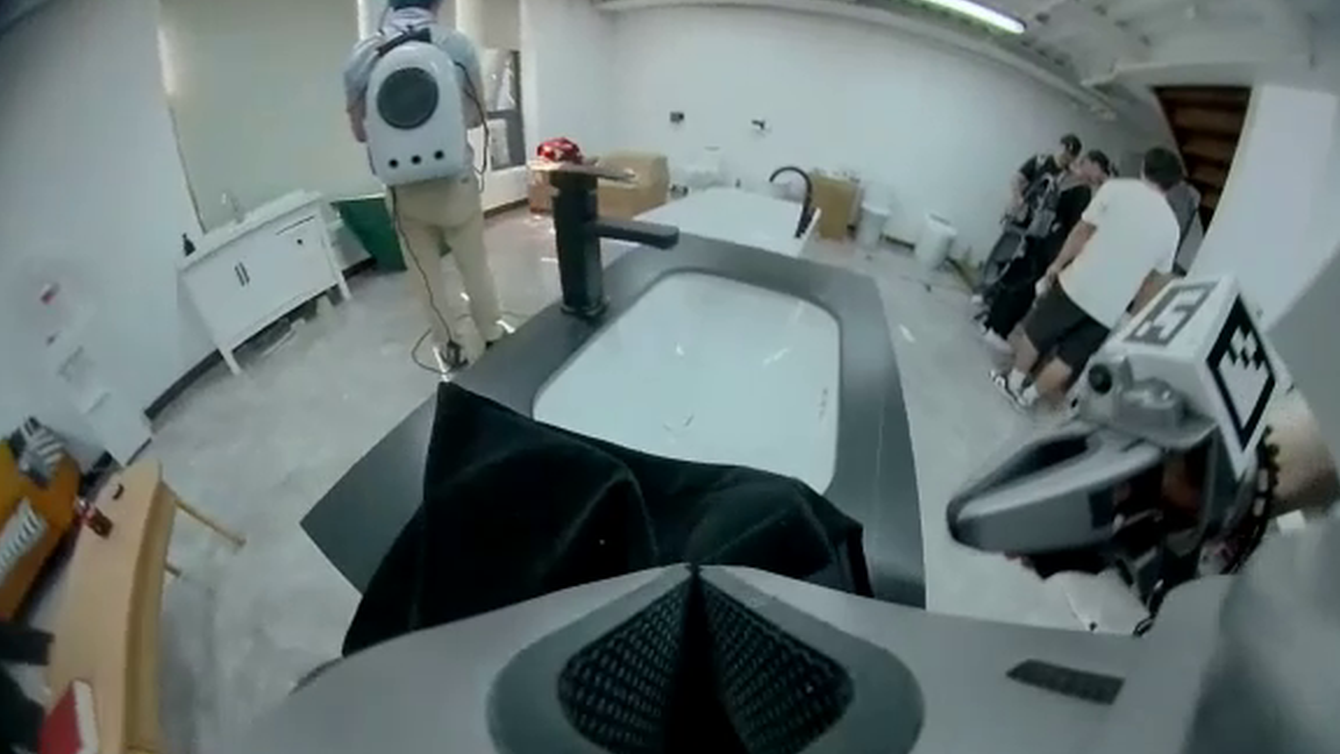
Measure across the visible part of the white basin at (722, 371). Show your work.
Real span ≈ 30.9 cm
Edges: (586, 342), (836, 399)
Span in pixels = sqrt((836 - 586)^2 + (399 - 342)^2) = 256 px
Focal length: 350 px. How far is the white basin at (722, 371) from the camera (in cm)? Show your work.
Distance = focal length * real span / span in pixels = 350 * 30.9 / 256 = 42.2 cm
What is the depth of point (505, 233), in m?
3.001
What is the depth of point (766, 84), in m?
3.371
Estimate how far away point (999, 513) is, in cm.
12.3
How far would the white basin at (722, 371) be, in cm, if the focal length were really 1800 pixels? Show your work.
Distance = focal length * real span / span in pixels = 1800 * 30.9 / 256 = 217.3 cm
